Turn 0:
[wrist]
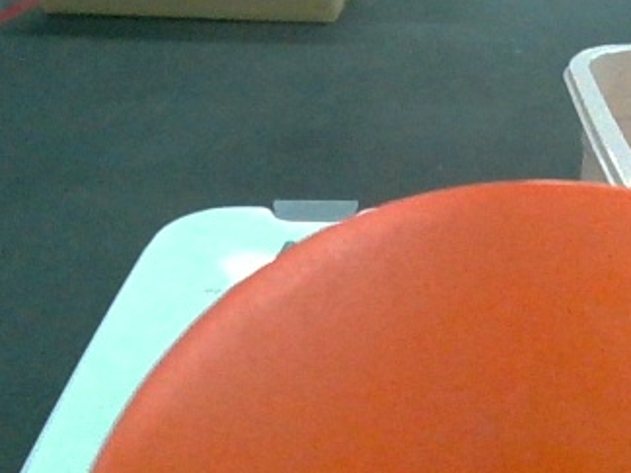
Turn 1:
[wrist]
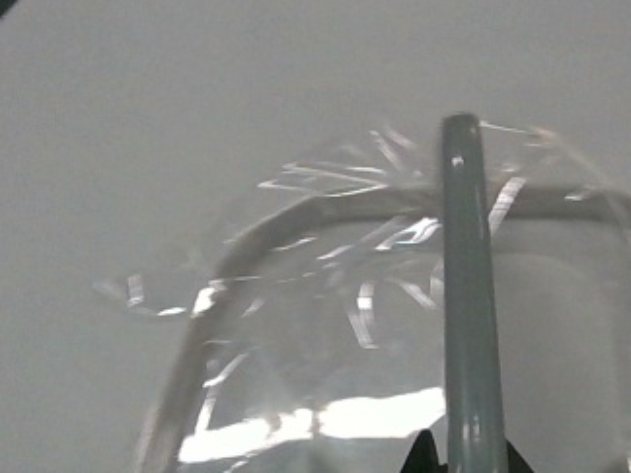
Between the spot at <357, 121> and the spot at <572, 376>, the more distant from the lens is the spot at <357, 121>.
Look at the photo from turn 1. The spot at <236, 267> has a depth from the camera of 0.147 meters.
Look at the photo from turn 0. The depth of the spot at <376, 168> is 0.734 meters.
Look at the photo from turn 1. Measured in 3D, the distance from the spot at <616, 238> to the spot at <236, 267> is 0.070 meters.
